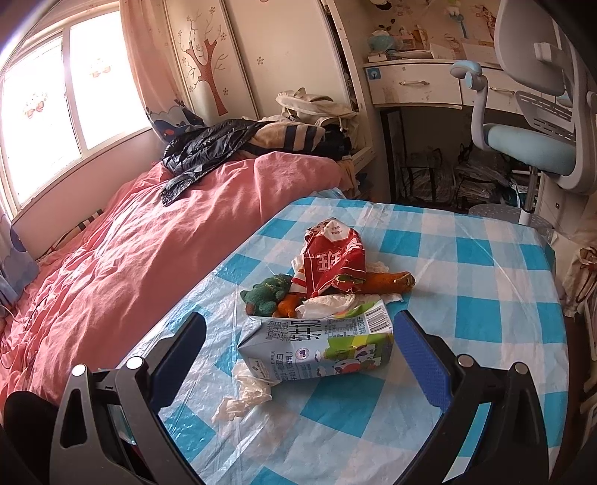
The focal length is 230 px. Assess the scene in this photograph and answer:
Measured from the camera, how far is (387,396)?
0.153 metres

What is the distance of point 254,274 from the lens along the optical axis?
331 mm

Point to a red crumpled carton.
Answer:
(334, 261)

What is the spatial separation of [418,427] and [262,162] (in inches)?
25.00

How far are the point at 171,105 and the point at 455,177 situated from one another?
1.775 meters

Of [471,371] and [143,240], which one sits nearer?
[471,371]

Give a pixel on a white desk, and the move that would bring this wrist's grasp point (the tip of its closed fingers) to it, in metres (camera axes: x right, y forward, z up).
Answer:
(422, 82), offset (0.511, 0.525, 0.733)

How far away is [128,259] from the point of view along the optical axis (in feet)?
1.183

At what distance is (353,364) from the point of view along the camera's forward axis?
0.164 metres

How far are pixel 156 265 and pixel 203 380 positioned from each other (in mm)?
236

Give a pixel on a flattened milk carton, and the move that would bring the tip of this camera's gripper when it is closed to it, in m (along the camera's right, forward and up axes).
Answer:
[317, 345], offset (0.014, 0.038, -0.037)

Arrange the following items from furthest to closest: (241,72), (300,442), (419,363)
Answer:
1. (241,72)
2. (300,442)
3. (419,363)

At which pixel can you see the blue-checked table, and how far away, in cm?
(485, 269), 21.9 cm

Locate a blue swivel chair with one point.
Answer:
(534, 146)

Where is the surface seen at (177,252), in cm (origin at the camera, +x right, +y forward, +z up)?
(-21.9, 37.5, -0.3)

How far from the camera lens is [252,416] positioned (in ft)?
0.530

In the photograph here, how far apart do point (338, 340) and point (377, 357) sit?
3.6cm

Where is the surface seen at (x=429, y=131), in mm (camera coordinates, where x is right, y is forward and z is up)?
(844, 1156, 766)

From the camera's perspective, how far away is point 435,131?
112.6 centimetres

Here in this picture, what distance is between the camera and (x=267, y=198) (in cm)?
49.3

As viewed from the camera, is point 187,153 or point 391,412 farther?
point 187,153

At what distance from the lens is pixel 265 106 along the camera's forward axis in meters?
1.123
